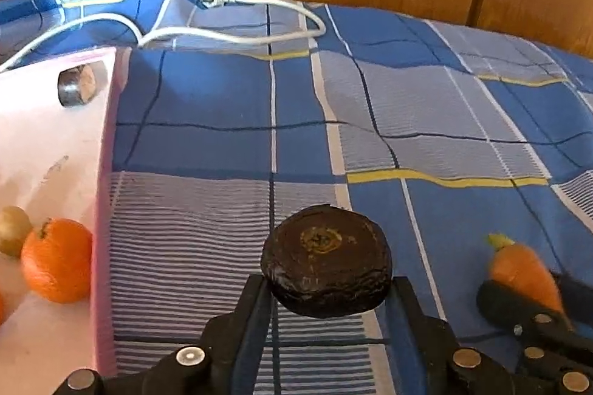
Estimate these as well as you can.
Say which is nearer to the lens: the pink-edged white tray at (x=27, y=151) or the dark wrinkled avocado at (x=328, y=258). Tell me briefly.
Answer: The dark wrinkled avocado sits closer.
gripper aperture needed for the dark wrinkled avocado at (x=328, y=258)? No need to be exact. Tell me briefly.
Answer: 41 mm
